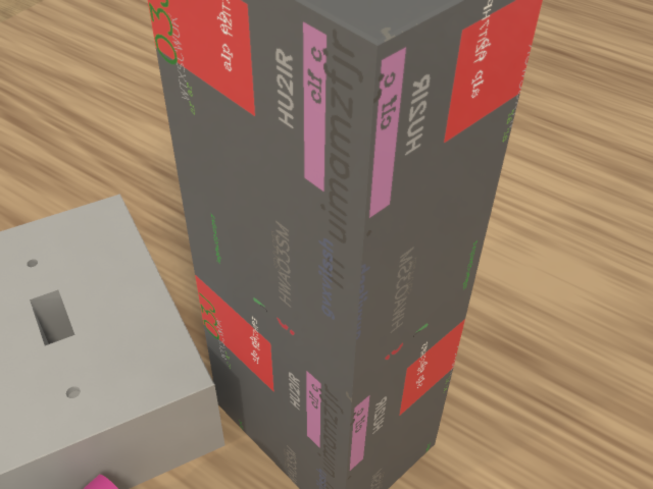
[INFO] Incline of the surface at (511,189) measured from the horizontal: 0°
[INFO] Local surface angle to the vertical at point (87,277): 90°
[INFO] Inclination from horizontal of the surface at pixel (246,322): 90°
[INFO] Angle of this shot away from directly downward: 44°
